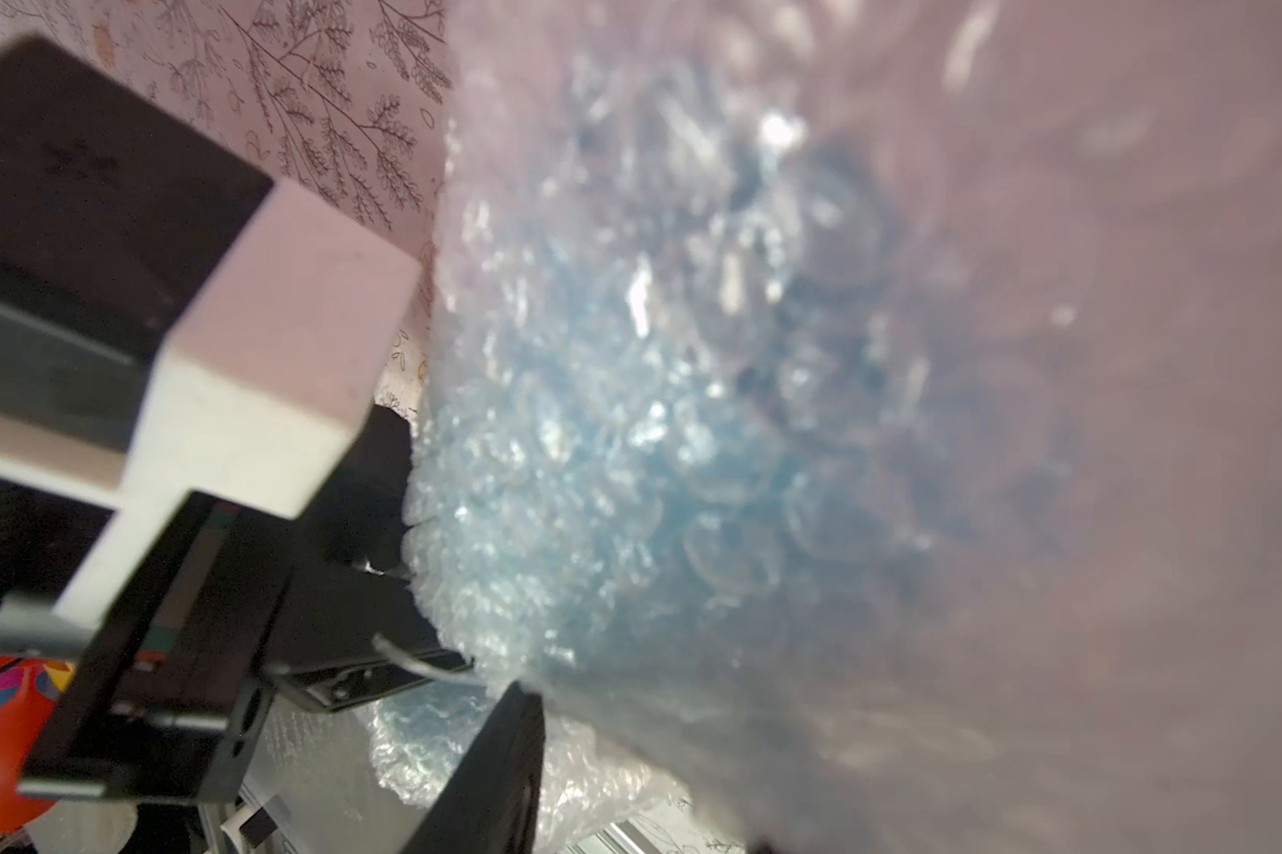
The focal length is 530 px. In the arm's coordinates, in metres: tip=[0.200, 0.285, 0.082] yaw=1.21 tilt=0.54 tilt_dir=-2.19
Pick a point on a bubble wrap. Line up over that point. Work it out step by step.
Bubble wrap: at (401, 720)
Spot straight below the gripper: (764, 522)
Error right in the picture ≈ -0.080 m
Error up in the picture ≈ -0.048 m
Picture right, in the arm's axes = (cos(yaw), sin(yaw)) = (cos(1.21), sin(1.21)) = (0.353, 0.936)
Picture up, in the arm's axes = (-sin(yaw), cos(yaw)) = (-0.936, 0.353)
Move = error right × picture right + error up × picture up = -0.080 × (0.353, 0.936) + (-0.048) × (-0.936, 0.353) = (0.017, -0.092) m
New position = tip + move = (0.200, 0.285) + (0.017, -0.092) = (0.217, 0.193) m
Distance to move = √(0.017² + (-0.092)²) = 0.094 m
Lined up to begin with (within 0.02 m)? 0.094 ≥ 0.02, so no
